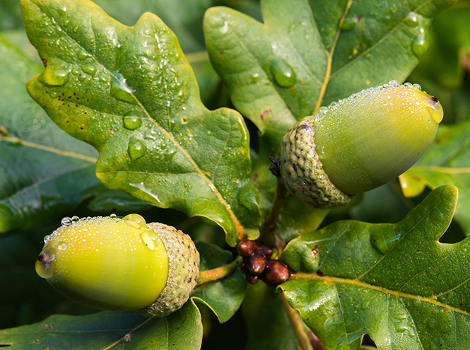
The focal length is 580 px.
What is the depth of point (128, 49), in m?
0.102
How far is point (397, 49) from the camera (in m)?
0.118
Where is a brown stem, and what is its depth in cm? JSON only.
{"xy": [274, 211], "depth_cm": 11.3}
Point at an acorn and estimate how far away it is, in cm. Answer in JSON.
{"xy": [358, 143], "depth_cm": 9.2}
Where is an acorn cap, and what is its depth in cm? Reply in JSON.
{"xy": [175, 271], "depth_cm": 9.3}
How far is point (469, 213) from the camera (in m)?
0.132
